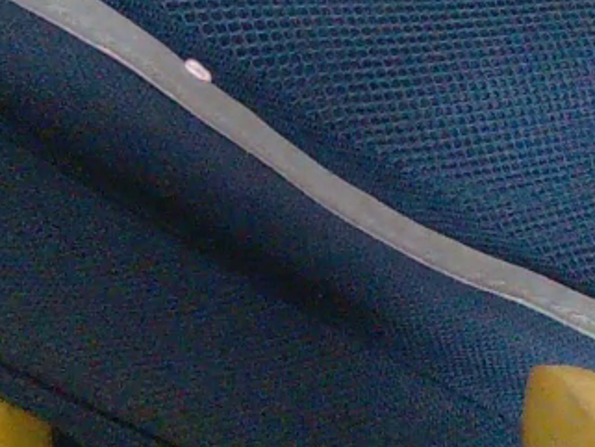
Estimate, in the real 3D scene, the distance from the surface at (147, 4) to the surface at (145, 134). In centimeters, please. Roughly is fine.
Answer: 2
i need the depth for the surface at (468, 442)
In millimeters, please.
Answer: 106
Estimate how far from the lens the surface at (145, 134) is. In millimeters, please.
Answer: 90
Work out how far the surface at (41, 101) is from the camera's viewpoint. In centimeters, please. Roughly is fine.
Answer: 9
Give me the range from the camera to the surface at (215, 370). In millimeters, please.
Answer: 92
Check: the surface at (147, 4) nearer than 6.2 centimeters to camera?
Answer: No
